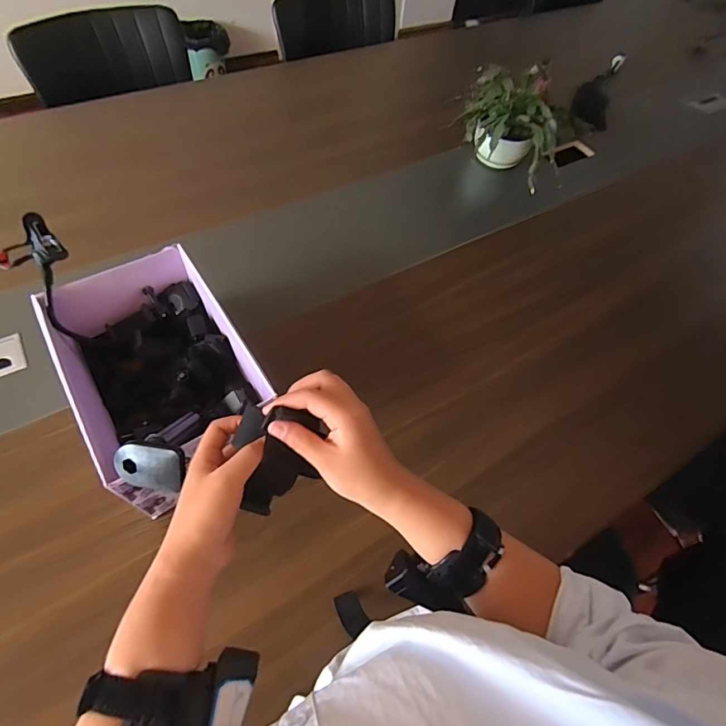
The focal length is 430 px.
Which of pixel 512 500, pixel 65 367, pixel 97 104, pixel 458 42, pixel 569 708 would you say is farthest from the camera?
pixel 458 42

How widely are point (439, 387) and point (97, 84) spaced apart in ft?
4.231

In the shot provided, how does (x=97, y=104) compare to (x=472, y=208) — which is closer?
(x=472, y=208)

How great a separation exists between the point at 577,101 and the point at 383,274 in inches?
35.63

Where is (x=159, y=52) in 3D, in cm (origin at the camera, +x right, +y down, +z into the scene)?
(-58.5, -89.2, 124.7)

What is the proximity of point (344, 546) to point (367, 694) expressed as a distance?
1.182 feet

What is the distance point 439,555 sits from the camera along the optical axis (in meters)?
0.351

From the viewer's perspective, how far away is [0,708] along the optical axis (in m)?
0.512

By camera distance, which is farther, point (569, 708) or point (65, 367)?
point (65, 367)

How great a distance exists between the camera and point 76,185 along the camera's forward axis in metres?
1.393

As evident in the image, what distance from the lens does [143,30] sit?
1209 mm

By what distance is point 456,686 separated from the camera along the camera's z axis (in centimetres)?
23.3

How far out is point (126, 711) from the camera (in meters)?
0.265

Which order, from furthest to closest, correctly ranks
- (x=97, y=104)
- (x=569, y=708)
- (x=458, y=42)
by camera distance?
1. (x=458, y=42)
2. (x=97, y=104)
3. (x=569, y=708)

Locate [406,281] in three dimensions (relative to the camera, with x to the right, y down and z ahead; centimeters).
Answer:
(7.9, -14.8, 79.1)

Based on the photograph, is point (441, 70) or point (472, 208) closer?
point (472, 208)

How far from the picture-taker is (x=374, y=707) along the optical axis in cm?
23.8

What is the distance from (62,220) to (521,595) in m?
1.626

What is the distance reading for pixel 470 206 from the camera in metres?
1.157

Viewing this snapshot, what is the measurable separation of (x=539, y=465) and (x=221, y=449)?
19.33 inches

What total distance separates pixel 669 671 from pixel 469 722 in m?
0.121

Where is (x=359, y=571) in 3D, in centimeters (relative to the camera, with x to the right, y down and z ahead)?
(-0.5, 28.3, 59.0)

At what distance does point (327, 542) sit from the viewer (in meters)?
0.605
